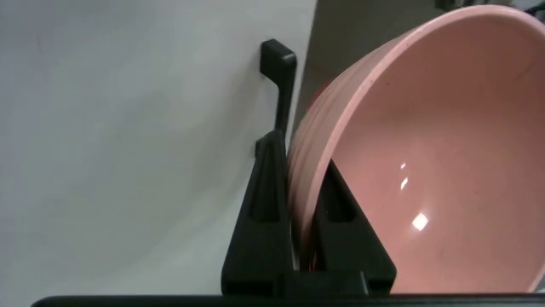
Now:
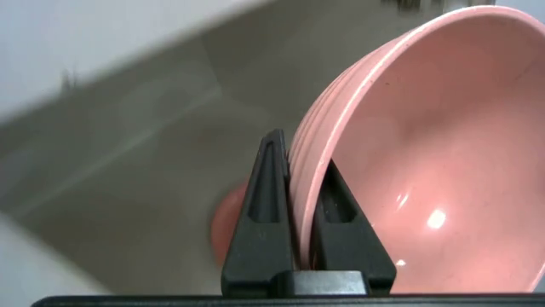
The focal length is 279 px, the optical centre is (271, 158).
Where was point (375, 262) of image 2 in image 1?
on the gripper
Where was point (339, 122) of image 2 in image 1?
on the gripper
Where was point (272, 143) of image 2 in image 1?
on the gripper
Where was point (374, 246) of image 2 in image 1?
on the gripper
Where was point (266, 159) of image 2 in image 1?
on the gripper
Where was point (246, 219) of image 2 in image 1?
on the gripper
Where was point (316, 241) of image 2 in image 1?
on the gripper
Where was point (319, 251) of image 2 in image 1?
on the gripper
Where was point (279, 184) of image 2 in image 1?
on the gripper
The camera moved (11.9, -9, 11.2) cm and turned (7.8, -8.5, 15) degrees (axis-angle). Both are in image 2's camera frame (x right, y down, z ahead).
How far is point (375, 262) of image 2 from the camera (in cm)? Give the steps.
Same point in image 1: it moves with the camera, so can't triangulate
Depth ~ 6.5 cm
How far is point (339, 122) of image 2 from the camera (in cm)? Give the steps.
Same point in image 1: it moves with the camera, so can't triangulate
Depth ~ 7.6 cm
